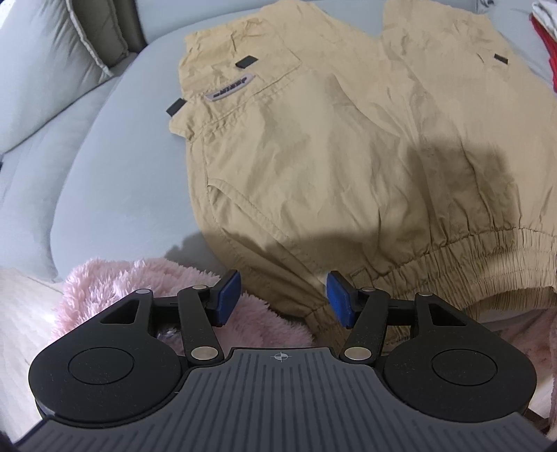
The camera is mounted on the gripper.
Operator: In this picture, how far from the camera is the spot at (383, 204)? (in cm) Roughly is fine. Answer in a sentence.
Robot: Seen from the camera, the spot at (383, 204) lies at a depth of 18 cm.
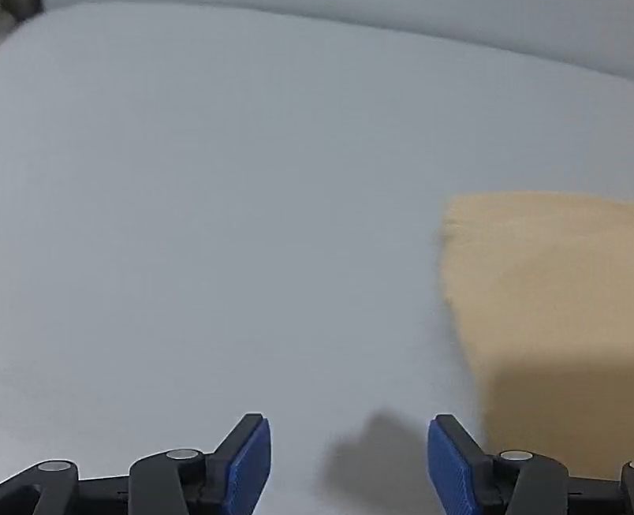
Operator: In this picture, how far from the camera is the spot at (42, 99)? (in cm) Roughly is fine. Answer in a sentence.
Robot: Seen from the camera, the spot at (42, 99) lies at a depth of 49 cm.
